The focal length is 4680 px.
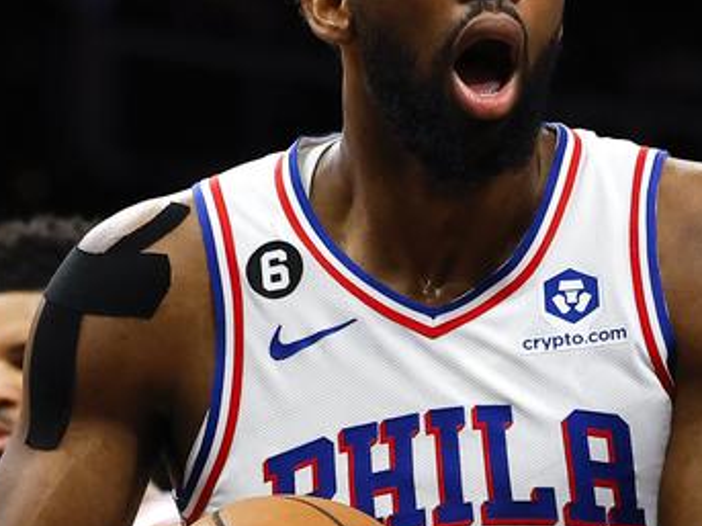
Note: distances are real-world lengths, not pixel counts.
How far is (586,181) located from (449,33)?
1.47 ft

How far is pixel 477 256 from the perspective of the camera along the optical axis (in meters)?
7.17

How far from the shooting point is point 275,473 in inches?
270

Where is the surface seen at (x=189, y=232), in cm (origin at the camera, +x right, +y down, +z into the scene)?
(-25, -5, 714)

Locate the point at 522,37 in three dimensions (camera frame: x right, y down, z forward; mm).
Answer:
(253, -331, 6890)

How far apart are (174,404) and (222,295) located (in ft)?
0.59

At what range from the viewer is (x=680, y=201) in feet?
23.3

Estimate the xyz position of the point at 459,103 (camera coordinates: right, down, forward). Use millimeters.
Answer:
(160, -235, 6903)

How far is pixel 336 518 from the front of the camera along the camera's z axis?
235 inches

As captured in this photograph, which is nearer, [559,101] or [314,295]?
[314,295]

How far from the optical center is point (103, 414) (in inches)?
271

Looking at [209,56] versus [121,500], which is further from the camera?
[209,56]

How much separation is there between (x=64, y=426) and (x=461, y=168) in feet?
2.39

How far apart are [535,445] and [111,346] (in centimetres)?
64

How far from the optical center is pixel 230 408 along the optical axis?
6910mm

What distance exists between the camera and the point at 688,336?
22.4ft

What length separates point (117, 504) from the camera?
6873 millimetres

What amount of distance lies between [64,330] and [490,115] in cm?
70

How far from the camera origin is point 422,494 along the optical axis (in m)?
6.76

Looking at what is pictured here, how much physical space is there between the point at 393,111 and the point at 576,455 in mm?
654

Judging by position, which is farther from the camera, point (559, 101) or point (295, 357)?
point (559, 101)
